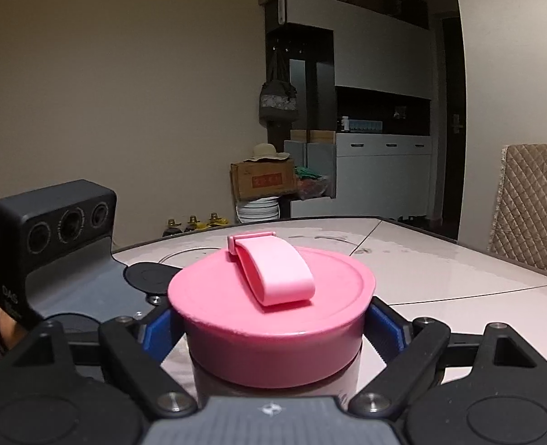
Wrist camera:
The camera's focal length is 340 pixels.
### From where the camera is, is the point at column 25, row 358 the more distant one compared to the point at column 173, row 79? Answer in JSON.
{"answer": false}

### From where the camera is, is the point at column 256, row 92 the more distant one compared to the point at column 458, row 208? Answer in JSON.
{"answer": false}

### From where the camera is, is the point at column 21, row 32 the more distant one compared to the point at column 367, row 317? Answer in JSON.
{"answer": true}

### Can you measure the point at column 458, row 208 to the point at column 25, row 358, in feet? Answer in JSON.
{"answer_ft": 11}

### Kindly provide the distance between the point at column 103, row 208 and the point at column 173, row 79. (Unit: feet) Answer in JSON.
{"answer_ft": 7}

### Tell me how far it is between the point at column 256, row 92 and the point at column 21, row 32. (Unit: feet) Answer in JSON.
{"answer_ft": 6}

